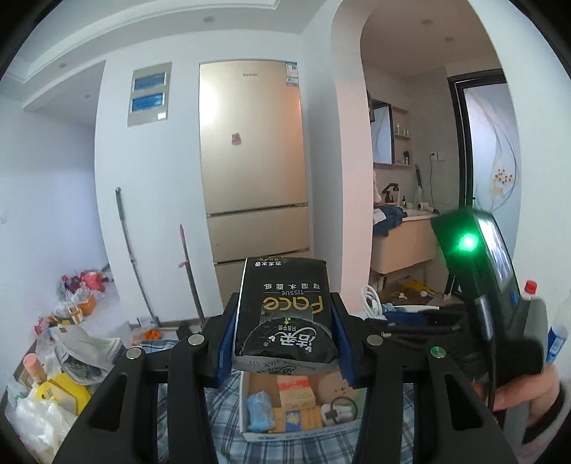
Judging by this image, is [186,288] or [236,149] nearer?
[236,149]

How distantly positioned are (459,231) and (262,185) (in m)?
1.02

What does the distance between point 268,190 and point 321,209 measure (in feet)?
2.06

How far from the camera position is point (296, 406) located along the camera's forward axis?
283mm

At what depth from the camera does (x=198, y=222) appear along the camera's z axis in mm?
1489

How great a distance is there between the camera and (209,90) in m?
0.85

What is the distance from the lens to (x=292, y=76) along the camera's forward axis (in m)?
0.94

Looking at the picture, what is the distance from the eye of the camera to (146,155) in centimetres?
125.1

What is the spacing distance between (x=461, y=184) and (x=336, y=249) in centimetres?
135.7

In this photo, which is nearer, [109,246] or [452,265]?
[452,265]

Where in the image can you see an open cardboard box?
[255, 437]

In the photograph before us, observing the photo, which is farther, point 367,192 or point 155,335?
point 155,335

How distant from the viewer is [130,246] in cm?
136.8

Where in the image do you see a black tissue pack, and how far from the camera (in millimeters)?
(286, 307), 99 millimeters

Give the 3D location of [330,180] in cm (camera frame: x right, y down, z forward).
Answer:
(29.8, -40.1, 140.3)

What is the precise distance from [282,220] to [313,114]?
91.7cm

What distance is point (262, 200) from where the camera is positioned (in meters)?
1.07

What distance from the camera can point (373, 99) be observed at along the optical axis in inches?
63.32

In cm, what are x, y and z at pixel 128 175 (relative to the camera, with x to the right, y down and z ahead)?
(-114.1, -47.5, 124.2)
